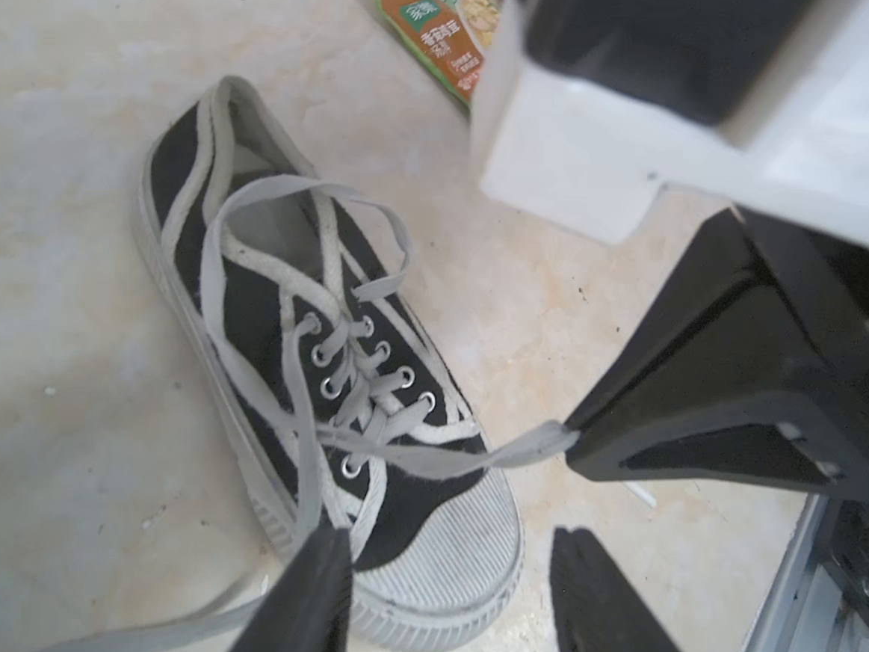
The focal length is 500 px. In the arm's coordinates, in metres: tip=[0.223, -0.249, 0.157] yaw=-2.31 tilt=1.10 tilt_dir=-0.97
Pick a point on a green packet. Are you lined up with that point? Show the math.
Green packet: pixel (442, 16)
Spot straight below the gripper: (291, 578)
Error right in the picture: about 0.056 m
Error up in the picture: about 0.357 m
Picture right, in the arm's axes = (cos(yaw), sin(yaw)) = (cos(-2.31), sin(-2.31)) = (-0.674, -0.739)
Picture up, in the arm's axes = (-sin(yaw), cos(yaw)) = (0.739, -0.674)
Move = error right * picture right + error up * picture up = 0.056 * (-0.674, -0.739) + 0.357 * (0.739, -0.674) = (0.226, -0.282) m
New position = tip + move = (0.223, -0.249) + (0.226, -0.282) = (0.449, -0.531) m
Length of the move = sqrt(0.226^2 + (-0.282)^2) = 0.361 m
Lined up (within 0.02 m)? 0.361 >= 0.02, so no
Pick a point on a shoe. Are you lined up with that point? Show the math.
Shoe: pixel (278, 288)
Spot straight below the gripper: (291, 578)
Error right in the picture: about -0.031 m
Error up in the picture: about 0.085 m
Picture right, in the arm's axes = (cos(yaw), sin(yaw)) = (cos(-2.31), sin(-2.31)) = (-0.674, -0.739)
Picture up, in the arm's axes = (-sin(yaw), cos(yaw)) = (0.739, -0.674)
Move = error right * picture right + error up * picture up = -0.031 * (-0.674, -0.739) + 0.085 * (0.739, -0.674) = (0.084, -0.034) m
New position = tip + move = (0.223, -0.249) + (0.084, -0.034) = (0.307, -0.283) m
Length of the move = sqrt(0.084^2 + (-0.034)^2) = 0.091 m
Lined up (within 0.02 m)? 0.091 >= 0.02, so no
